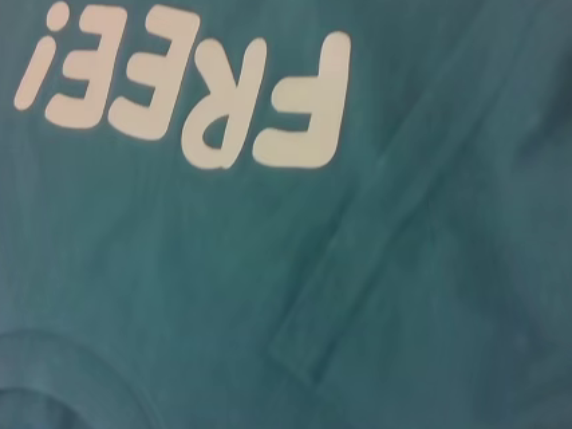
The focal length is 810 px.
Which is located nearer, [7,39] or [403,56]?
[403,56]

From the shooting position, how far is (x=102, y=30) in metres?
0.358

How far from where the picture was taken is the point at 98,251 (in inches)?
13.01

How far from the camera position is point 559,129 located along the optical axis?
0.241m

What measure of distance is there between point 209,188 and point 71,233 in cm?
7.4

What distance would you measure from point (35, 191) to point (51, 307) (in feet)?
0.181

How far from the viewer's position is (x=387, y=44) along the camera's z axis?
0.914 ft

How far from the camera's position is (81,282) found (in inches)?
13.08

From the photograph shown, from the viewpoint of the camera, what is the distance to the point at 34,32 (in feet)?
1.261

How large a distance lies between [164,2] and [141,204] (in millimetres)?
87

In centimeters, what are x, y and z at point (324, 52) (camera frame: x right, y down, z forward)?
(1.4, -5.7, 29.0)

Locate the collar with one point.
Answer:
(42, 378)

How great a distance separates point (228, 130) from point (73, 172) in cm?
8.3

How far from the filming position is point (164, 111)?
0.327 m

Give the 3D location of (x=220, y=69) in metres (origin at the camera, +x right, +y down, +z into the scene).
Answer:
(-0.025, -0.056, 0.315)

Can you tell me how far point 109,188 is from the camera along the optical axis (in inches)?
13.18

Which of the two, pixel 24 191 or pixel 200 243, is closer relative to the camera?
pixel 200 243
